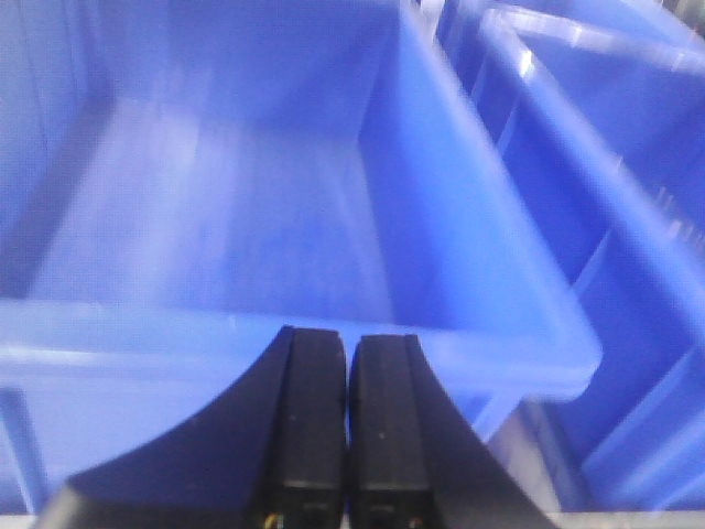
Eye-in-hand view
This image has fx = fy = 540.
Q: What distance separates the point at x=119, y=330 from the camera, in inches?
A: 7.5
Q: How far is the point at x=617, y=464 to the point at x=403, y=111, in inches?
A: 12.7
Q: How much distance separates the camera from the point at x=403, y=111, in inches?
A: 19.7
Q: In this picture, how far from the camera is the point at x=165, y=28, in inches?
A: 22.3
Q: For this image, determine the depth of the point at x=355, y=250. Answer in inches.
A: 19.9
Q: What's the additional depth of the point at x=527, y=164 compared with the point at x=617, y=464, in inches?
A: 5.3
Q: how far apart the point at x=165, y=28 and the point at x=527, y=164
Answer in inches.
A: 15.1
